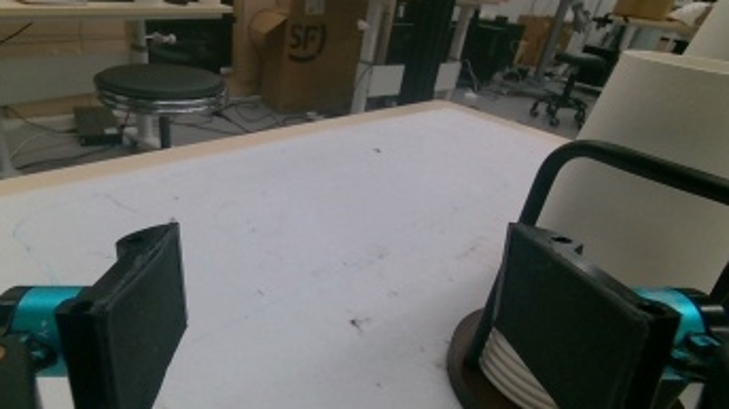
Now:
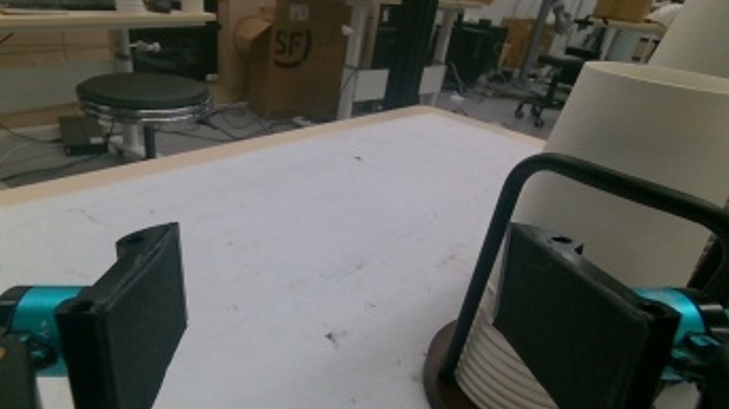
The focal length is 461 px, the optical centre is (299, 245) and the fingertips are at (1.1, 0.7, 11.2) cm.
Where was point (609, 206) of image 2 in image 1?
[644, 193]
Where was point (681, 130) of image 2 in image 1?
[723, 118]
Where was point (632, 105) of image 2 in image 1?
[674, 92]
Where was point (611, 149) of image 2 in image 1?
[648, 136]
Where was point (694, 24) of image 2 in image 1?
out of view
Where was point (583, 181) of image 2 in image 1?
[620, 166]
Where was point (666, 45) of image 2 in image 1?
[701, 38]
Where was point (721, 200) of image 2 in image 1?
out of view
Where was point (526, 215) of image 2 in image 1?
[558, 203]
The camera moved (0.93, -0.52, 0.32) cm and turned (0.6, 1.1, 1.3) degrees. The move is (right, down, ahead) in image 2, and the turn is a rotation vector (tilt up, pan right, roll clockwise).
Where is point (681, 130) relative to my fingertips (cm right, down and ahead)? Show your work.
In image 1: (723, 118)
Lens distortion: small
With the camera's turn undone = (723, 118) rotated by (-0.6, -1.1, -1.3) degrees = (703, 116)
Disparity in x = 703 - 681 = 22 px
Pixels from centre = 703 - 299 = 404 px
Depth = (focal length * move right - pixels from centre * move ahead) / disparity = (461 * 0.93 - 404 * 0.32) / 22 = (428.73 - 129.28) / 22 = 299.45 / 22 = 13.6 cm
Right of the camera = (x - centre x) * depth / focal length = (681 - 299) * 13.6 / 461 = 11.3 cm
Down from the camera = (y - centre y) * depth / focal length = (130 - 245) * 13.6 / 461 = -3.4 cm
From the fingertips = (right, down, depth) - fingertips = (11.3, -3.4, 13.6) - (1.1, 0.7, 11.2) = (10.2, -4.1, 2.4) cm
Would the fingertips close on that exact spot? no
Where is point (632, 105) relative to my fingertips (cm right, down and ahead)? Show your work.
In image 1: (674, 92)
Lens distortion: small
With the camera's turn undone = (674, 92) rotated by (-0.6, -1.1, -1.3) degrees = (655, 91)
Disparity in x = 655 - 632 = 23 px
Pixels from centre = 655 - 299 = 356 px
Depth = (focal length * move right - pixels from centre * move ahead) / disparity = (461 * 0.93 - 356 * 0.32) / 23 = (428.73 - 113.92) / 23 = 314.81 / 23 = 13.7 cm
Right of the camera ~ 10.1 cm
Down from the camera ~ -4.2 cm
From the fingertips = (right, down, depth) - fingertips = (10.1, -4.2, 13.7) - (1.1, 0.7, 11.2) = (9.0, -4.9, 2.5) cm
Would the fingertips close on that exact spot? no
